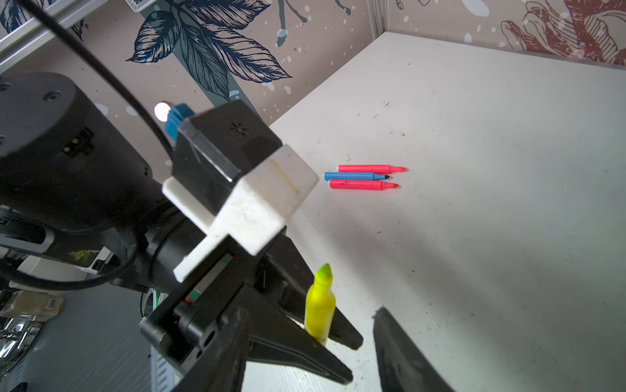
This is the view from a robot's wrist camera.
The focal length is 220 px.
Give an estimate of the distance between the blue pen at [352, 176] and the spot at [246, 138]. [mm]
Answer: The spot at [246, 138] lies at a distance from the blue pen at [352, 176] of about 331 millimeters.
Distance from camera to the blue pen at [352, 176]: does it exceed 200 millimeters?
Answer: yes
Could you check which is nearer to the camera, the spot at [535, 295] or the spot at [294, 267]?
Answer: Of the spot at [535, 295] and the spot at [294, 267], nearest the camera position is the spot at [294, 267].
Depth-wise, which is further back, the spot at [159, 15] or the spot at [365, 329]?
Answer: Comparing the spot at [365, 329] and the spot at [159, 15], the more distant object is the spot at [159, 15].
